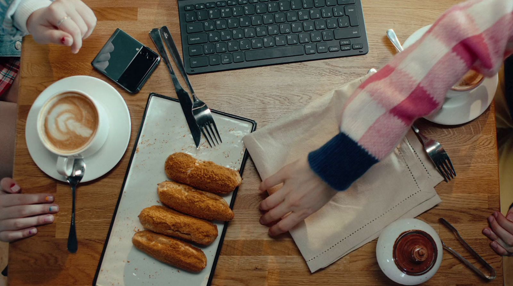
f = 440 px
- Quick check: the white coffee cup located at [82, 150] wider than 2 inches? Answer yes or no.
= Yes.
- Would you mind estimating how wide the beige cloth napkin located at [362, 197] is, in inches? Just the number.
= 11.2
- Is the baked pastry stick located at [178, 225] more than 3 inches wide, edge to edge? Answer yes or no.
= No.
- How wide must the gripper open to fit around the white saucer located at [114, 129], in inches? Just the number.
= 6.2
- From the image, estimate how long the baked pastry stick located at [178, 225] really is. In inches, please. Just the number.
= 4.7
